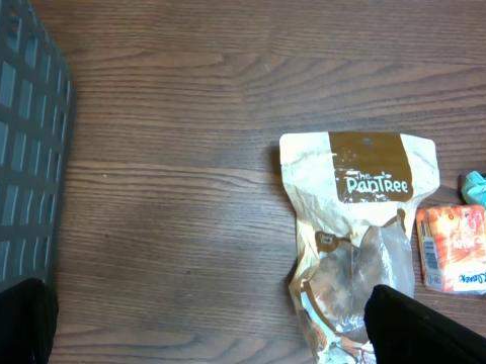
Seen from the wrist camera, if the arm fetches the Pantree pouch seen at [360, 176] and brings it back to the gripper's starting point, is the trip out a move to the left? no
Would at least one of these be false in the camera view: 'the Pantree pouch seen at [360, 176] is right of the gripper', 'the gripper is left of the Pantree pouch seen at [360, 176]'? no
